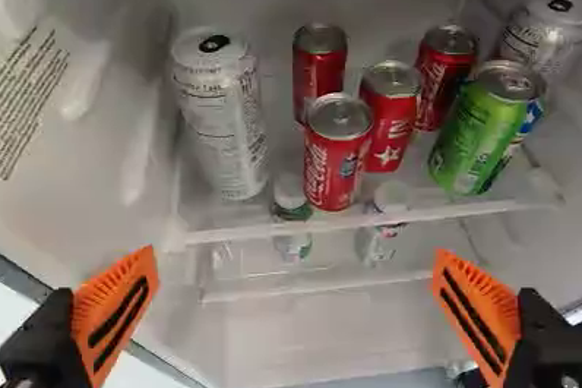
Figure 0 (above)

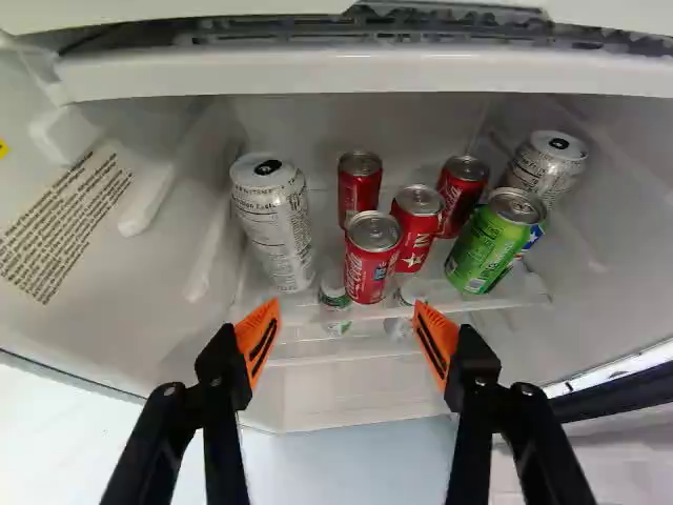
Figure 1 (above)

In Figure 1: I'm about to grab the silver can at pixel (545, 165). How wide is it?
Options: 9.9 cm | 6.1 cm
6.1 cm
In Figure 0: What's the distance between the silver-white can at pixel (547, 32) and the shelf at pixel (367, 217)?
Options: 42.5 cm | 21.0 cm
21.0 cm
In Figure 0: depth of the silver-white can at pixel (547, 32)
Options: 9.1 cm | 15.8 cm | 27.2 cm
27.2 cm
